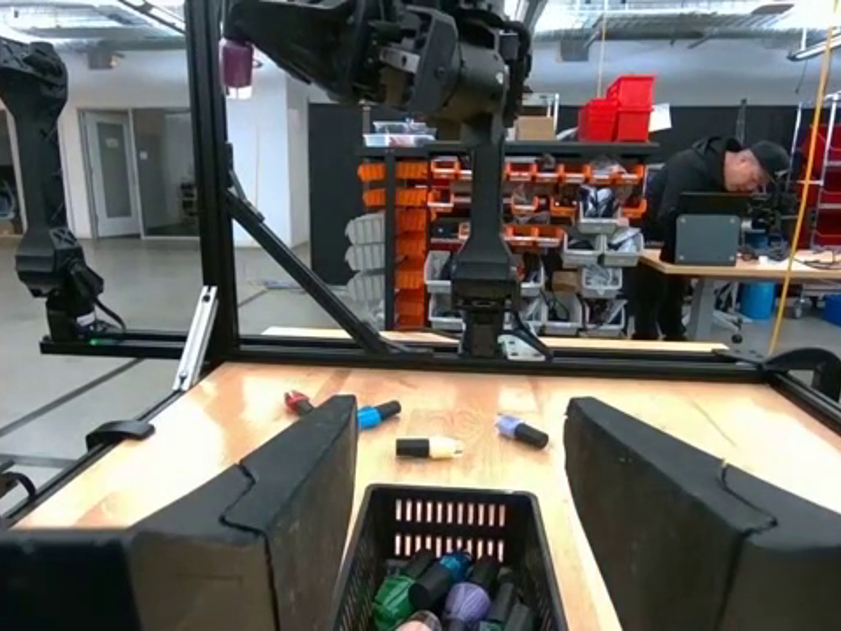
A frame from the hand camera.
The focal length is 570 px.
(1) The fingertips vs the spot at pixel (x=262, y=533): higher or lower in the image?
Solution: Higher.
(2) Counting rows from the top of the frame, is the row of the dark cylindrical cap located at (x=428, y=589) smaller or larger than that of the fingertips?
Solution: Larger.
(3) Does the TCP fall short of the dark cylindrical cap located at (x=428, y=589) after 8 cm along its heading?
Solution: Yes.
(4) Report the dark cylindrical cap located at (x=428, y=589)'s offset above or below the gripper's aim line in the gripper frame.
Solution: Down: 21.6 cm.
